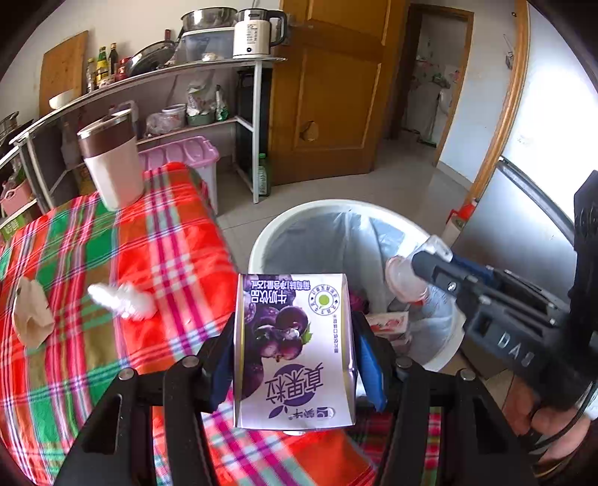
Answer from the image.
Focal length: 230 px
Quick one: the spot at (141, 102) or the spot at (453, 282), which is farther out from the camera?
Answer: The spot at (141, 102).
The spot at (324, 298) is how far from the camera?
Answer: 0.102 metres.
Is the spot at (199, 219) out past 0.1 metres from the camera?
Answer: Yes.
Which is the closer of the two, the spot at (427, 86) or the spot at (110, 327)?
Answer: The spot at (110, 327).
